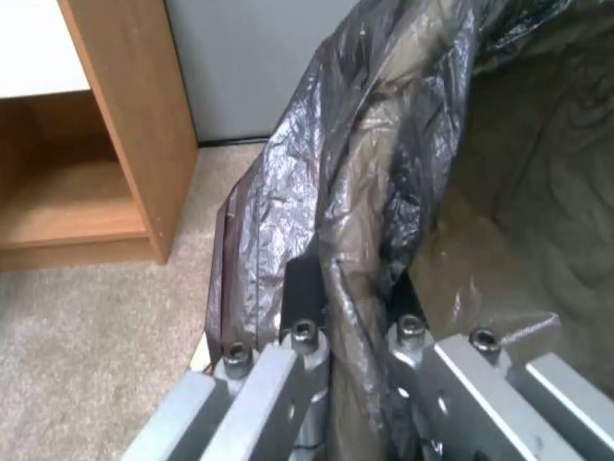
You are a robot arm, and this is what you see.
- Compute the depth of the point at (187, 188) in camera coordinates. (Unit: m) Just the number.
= 0.823
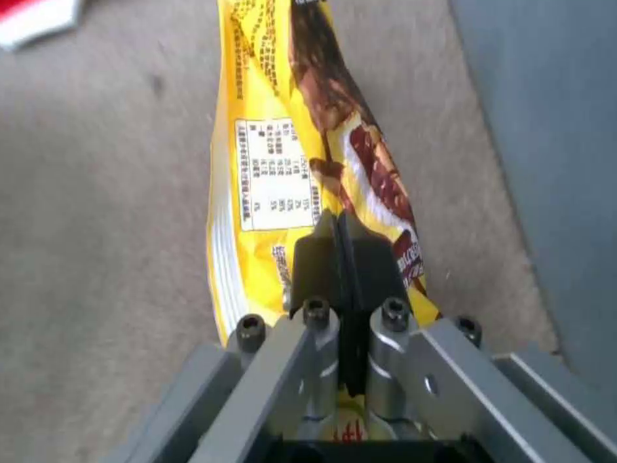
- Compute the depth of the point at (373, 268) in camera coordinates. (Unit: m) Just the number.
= 0.115
